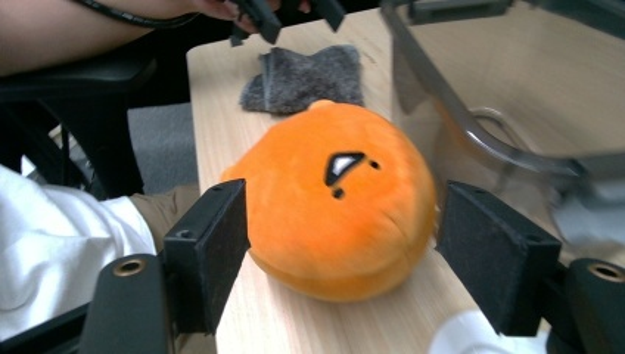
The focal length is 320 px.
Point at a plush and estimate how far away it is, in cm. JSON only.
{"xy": [335, 173], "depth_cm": 17.1}
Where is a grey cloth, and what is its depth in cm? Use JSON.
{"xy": [299, 78], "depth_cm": 37.4}
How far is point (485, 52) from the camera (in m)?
0.32
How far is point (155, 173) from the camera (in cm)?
134.2
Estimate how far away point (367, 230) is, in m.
0.16
